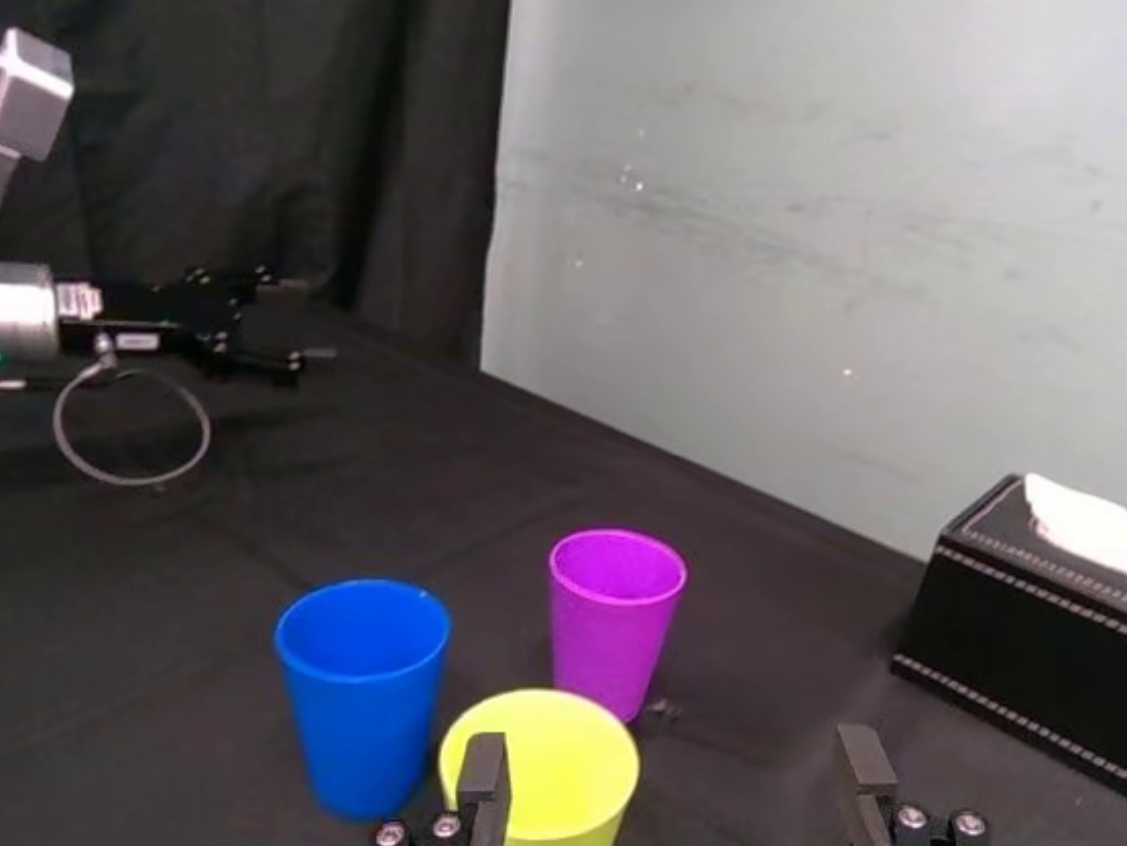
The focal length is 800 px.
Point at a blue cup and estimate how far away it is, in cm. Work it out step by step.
Pixel: (361, 641)
Edges: (330, 810), (372, 580)
Size in the image = √((372 − 330)² + (810 − 580)²) = 234 px
Physical size ≈ 9.4 cm
Distance = focal length × physical size ÷ size in the image = 800 × 9.4 ÷ 234 = 32.1 cm
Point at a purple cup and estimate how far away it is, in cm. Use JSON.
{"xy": [615, 578], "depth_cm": 40.9}
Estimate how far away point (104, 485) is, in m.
0.529
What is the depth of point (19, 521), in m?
0.480
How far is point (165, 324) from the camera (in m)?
0.474
